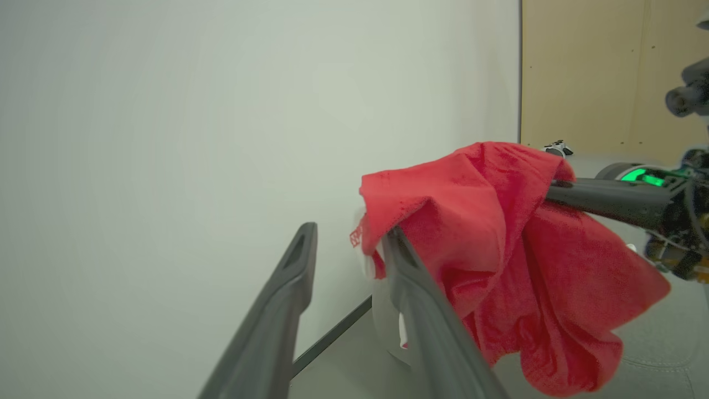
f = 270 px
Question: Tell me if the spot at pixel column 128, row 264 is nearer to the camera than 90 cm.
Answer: Yes

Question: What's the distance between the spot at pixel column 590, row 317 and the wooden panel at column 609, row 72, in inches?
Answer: ~82.5 in

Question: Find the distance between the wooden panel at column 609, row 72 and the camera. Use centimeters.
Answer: ~151.6 cm

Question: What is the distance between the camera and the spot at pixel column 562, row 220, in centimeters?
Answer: ~19.2 cm

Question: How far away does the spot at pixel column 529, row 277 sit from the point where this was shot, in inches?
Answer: ~8.3 in

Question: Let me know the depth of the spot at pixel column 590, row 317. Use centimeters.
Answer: ~18.5 cm

